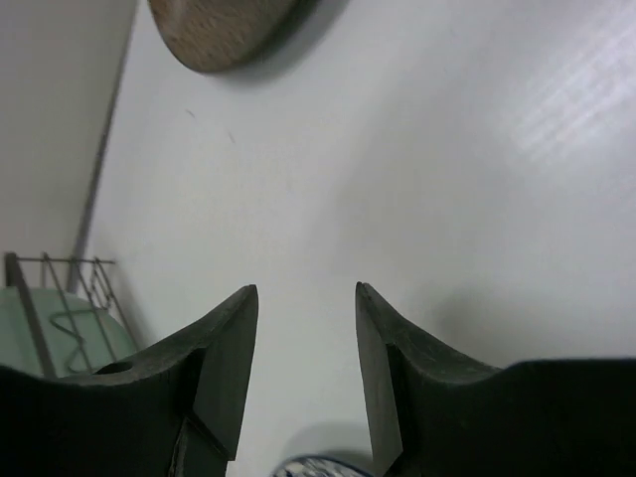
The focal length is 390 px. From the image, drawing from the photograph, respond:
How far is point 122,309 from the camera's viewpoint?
51.6 cm

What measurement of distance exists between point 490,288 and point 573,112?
0.248 ft

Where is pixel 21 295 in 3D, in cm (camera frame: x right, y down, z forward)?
(-30.9, 5.6, 40.1)

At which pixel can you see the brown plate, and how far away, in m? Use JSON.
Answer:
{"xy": [224, 30], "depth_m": 0.261}

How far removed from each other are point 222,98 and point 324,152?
11.6 centimetres

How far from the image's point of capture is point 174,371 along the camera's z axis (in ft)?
0.230

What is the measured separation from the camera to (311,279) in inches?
9.87

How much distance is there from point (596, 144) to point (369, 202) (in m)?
0.103

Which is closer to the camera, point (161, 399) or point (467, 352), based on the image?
point (161, 399)

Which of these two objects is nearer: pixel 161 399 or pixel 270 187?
pixel 161 399

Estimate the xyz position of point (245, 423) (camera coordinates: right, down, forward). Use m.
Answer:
(-0.062, 0.154, 0.330)

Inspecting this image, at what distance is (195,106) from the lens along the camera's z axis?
1.071ft

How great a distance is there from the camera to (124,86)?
1.415 ft

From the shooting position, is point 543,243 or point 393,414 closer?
point 393,414

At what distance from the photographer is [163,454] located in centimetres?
6.4

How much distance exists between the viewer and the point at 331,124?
0.733 feet

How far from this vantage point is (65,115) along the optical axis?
0.500m
